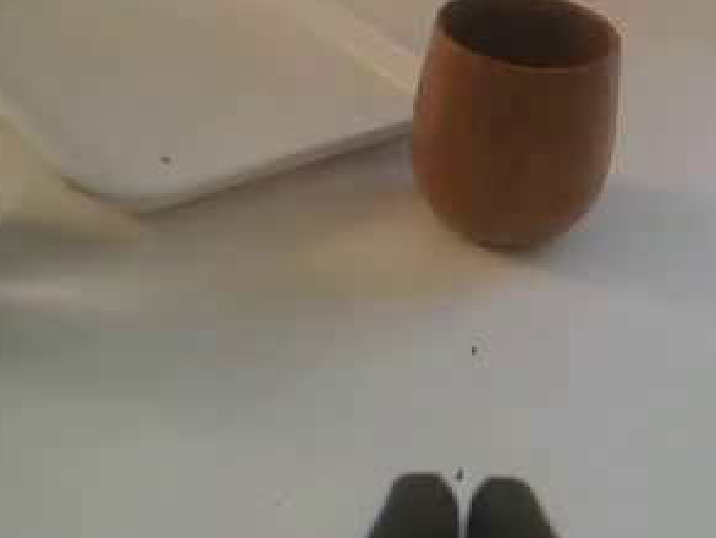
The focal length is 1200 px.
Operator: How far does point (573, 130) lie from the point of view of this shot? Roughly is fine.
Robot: Around 40 centimeters.
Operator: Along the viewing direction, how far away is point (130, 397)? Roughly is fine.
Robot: Around 37 centimeters.
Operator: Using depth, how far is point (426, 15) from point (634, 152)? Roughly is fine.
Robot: Estimated: 15 centimeters.
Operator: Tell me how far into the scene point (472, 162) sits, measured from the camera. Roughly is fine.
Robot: Estimated at 41 centimeters.
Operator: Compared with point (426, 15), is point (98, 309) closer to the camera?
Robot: Yes.
